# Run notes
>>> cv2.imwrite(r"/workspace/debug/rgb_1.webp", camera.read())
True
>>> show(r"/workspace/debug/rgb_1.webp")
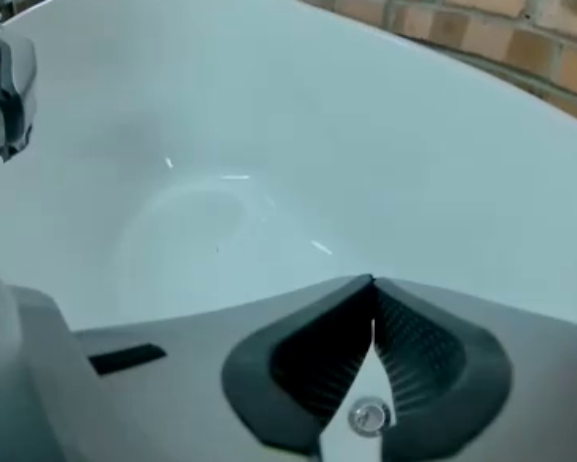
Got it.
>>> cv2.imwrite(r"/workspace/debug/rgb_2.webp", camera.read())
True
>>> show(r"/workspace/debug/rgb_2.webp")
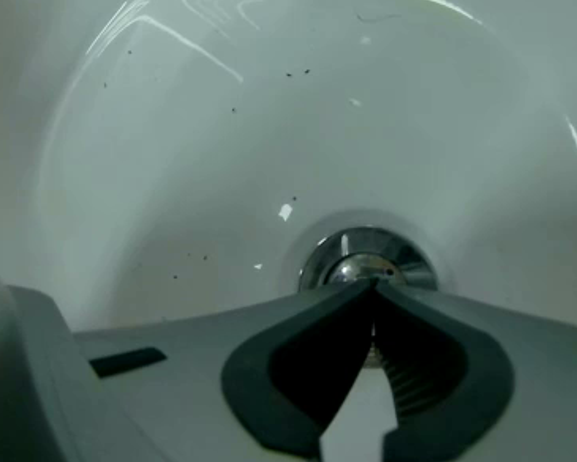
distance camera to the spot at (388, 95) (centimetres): 10.1
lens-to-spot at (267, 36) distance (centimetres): 14.0
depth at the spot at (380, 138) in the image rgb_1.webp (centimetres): 30.9
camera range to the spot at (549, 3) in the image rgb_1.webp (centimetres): 6.8
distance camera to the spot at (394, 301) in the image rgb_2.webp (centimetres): 8.8
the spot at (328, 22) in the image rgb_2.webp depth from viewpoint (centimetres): 11.4
